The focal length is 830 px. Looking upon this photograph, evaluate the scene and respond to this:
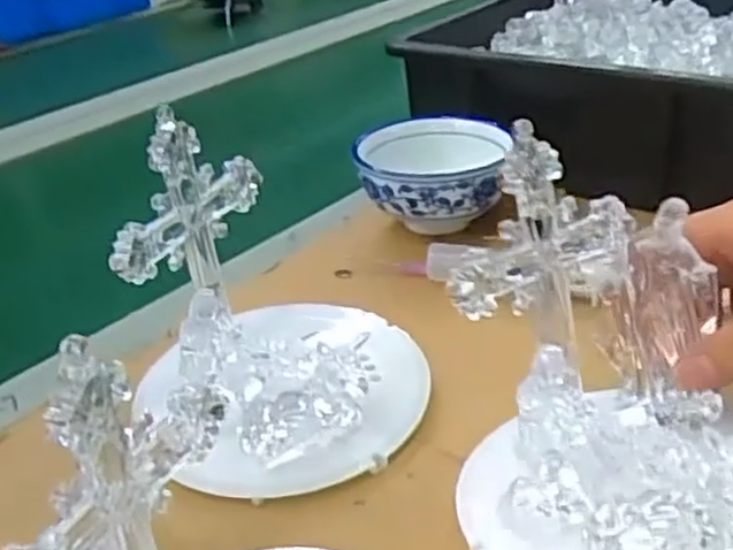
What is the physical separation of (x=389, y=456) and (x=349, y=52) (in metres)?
0.722

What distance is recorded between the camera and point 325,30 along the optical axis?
42.03 inches

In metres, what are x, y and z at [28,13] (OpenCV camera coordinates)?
(-0.492, -0.381, 1.210)

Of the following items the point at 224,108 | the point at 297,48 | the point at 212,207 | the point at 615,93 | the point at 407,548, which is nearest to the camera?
the point at 407,548

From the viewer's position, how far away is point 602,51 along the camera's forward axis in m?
0.680

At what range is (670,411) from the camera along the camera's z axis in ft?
1.036

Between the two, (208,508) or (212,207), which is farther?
(212,207)

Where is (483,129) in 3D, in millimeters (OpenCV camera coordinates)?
(76, -94, 534)

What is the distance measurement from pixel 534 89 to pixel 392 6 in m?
0.664

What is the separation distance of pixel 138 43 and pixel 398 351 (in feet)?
3.252

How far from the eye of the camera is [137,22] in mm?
1250

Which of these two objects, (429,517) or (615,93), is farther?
(615,93)

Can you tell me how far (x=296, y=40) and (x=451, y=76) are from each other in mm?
524

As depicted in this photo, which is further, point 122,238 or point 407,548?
point 122,238

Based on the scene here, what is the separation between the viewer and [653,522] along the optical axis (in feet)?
0.860

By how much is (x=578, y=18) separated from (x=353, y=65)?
0.981ft

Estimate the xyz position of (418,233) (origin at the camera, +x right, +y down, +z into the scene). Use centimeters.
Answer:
(3.2, -2.6, 51.0)

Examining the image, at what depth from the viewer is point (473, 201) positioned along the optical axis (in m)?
0.478

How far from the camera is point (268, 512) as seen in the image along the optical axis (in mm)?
318

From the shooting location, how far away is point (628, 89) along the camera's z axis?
0.479 metres

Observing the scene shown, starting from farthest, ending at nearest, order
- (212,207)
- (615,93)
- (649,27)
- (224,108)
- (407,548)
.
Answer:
1. (224,108)
2. (649,27)
3. (615,93)
4. (212,207)
5. (407,548)

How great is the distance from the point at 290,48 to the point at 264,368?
71.8 centimetres

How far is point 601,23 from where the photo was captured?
0.696 metres
